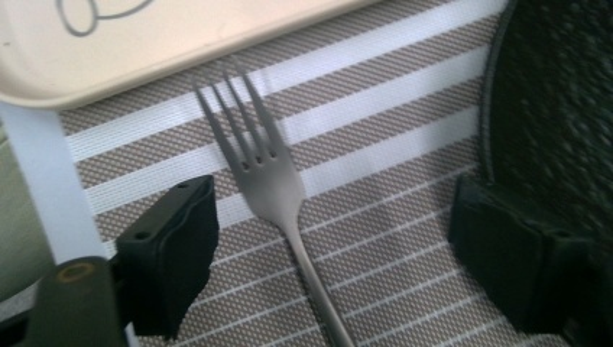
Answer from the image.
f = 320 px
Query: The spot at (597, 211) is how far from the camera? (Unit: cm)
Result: around 12.1 cm
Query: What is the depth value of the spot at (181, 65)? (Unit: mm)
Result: around 121 mm
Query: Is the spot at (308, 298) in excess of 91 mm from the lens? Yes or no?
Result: yes
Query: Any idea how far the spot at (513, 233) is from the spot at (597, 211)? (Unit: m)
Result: around 0.083 m
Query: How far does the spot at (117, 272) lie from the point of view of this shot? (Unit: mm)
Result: around 65 mm
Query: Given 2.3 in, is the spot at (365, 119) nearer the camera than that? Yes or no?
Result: no
